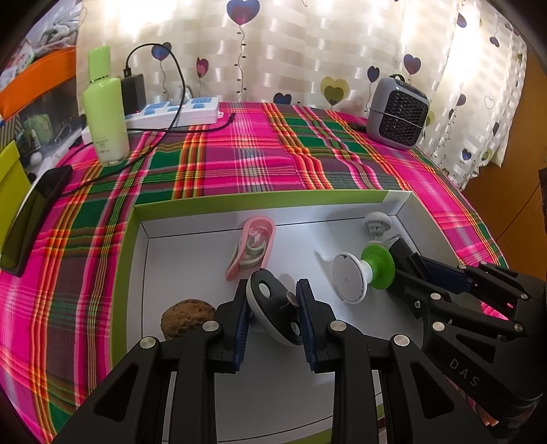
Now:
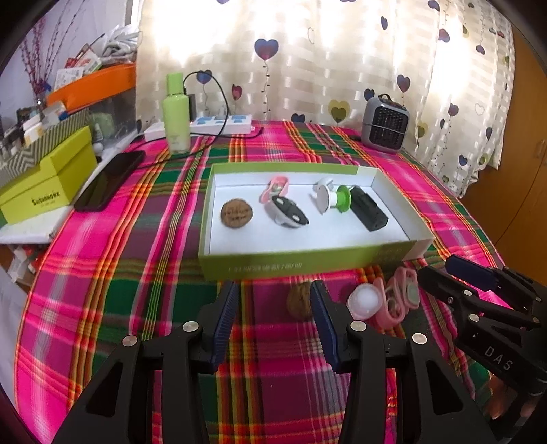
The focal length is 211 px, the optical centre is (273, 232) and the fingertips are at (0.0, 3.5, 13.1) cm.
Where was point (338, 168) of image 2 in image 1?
[356, 195]
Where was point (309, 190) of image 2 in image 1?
[312, 241]
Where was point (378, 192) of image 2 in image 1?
[406, 225]
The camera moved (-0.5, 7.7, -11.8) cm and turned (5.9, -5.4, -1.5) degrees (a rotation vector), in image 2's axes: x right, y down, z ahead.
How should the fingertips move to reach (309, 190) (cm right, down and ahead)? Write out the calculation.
Match in image 1: (312, 241)
Lens distortion: small
Corrected for the turn = (312, 241) rotated by (-5.9, 5.4, 1.5) degrees = (333, 265)
Shift in y = 265 − 190 = 75 px
Pixels from centre = 265 − 232 = 33 px
Depth = (focal length × move down − pixels from centre × move ahead) / shift = (211 × 7.7 − 33 × (-11.8)) / 75 = (1624.7 − (-389.4)) / 75 = 2014.1 / 75 = 26.9 cm
Right of the camera = (x − centre x) × depth / focal length = (309 − 273) × 26.9 / 211 = 4.6 cm
Down from the camera = (y − centre y) × depth / focal length = (190 − 232) × 26.9 / 211 = -5.4 cm
From the fingertips = (right, down, depth) − fingertips = (4.6, -5.4, 26.9) − (0.0, 3.5, 13.1) = (4.6, -8.9, 13.8) cm
If I closed now, would that point be between the fingertips? no
